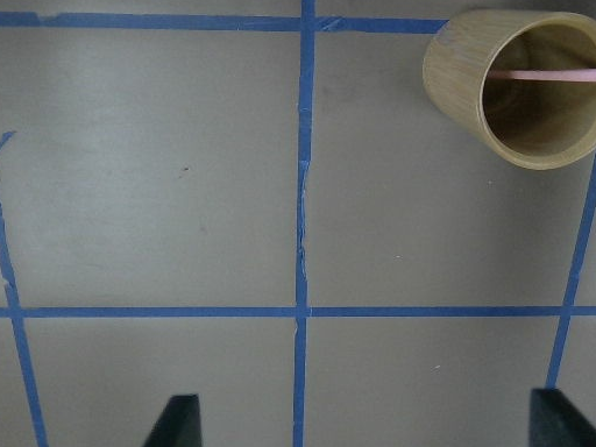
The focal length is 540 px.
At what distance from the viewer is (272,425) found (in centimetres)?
52.6

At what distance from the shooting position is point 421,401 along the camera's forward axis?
1.692 feet

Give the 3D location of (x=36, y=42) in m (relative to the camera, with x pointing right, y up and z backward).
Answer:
(-0.187, 0.130, -0.391)

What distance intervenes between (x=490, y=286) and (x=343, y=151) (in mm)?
179

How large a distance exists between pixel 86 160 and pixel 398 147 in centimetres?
24.2

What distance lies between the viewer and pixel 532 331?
486 mm

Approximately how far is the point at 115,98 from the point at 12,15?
0.286ft

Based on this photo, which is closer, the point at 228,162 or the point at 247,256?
the point at 228,162

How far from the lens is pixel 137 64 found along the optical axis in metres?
0.397

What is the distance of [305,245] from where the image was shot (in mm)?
453

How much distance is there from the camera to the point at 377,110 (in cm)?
40.9

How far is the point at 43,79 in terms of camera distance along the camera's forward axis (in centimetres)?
40.1

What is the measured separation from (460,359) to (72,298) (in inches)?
13.70

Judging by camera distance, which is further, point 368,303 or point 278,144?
point 368,303

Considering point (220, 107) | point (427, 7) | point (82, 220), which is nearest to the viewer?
point (427, 7)

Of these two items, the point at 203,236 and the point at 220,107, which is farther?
the point at 203,236

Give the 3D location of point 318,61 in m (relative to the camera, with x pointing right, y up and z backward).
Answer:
(0.015, 0.120, -0.395)

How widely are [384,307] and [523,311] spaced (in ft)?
0.409

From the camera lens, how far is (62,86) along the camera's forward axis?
403mm

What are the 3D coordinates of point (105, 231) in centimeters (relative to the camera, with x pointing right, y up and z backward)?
(-15.6, -0.6, -44.8)

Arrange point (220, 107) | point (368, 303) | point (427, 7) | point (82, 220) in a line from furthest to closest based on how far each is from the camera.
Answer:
1. point (368, 303)
2. point (82, 220)
3. point (220, 107)
4. point (427, 7)

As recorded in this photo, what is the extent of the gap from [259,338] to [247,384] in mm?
52

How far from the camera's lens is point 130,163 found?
426 mm
